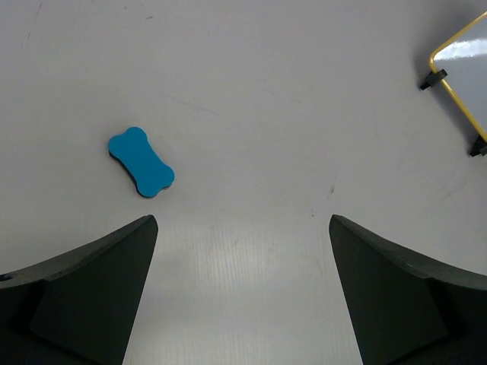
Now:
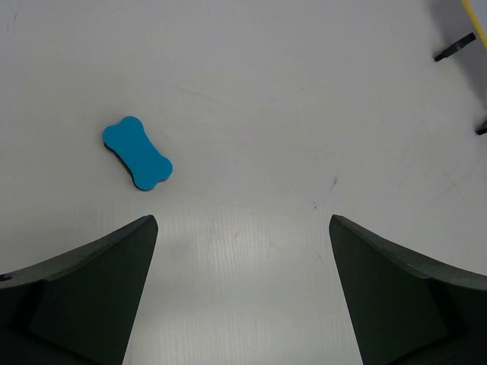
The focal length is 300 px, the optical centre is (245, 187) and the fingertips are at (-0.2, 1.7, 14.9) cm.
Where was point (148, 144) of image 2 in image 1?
[151, 152]
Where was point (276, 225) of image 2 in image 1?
[275, 232]
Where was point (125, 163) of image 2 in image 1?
[129, 171]
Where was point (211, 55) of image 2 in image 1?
[211, 70]
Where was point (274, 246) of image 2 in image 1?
[273, 253]
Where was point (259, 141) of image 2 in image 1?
[258, 151]
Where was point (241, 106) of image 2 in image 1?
[241, 117]
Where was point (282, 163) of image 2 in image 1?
[281, 173]
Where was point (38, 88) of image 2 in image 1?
[47, 102]
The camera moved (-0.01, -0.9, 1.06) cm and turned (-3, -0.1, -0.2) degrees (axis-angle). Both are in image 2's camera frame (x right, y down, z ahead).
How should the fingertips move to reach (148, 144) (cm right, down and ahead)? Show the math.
Same point in image 1: (151, 152)
Lens distortion: small
With the camera's turn undone = (151, 152) rotated by (3, 0.1, 0.2) degrees = (151, 136)
Parallax in y = 136 - 144 = -8 px, too small to triangulate
Depth ≈ 29.3 cm
Right of the camera = (x - centre x) · depth / focal length = (148 - 245) · 29.3 / 300 = -9.5 cm
Down from the camera = (y - centre y) · depth / focal length = (144 - 187) · 29.3 / 300 = -4.2 cm
From the fingertips = (right, down, depth) - fingertips = (-9.5, -4.2, 29.3) - (-0.2, 1.7, 14.9) = (-9.3, -5.9, 14.4) cm
Is that point where the fingertips would close? no
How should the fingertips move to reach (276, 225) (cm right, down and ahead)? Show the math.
Same point in image 1: (275, 232)
Lens distortion: small
With the camera's turn undone = (275, 232) rotated by (3, 0.1, 0.2) degrees = (275, 216)
Parallax in y = 216 - 225 = -9 px, too small to triangulate
Depth ≈ 34.5 cm
Right of the camera = (x - centre x) · depth / focal length = (276 - 245) · 34.5 / 300 = 3.6 cm
Down from the camera = (y - centre y) · depth / focal length = (225 - 187) · 34.5 / 300 = 4.4 cm
From the fingertips = (right, down, depth) - fingertips = (3.6, 4.4, 34.5) - (-0.2, 1.7, 14.9) = (3.8, 2.7, 19.6) cm
Is that point where the fingertips would close? no
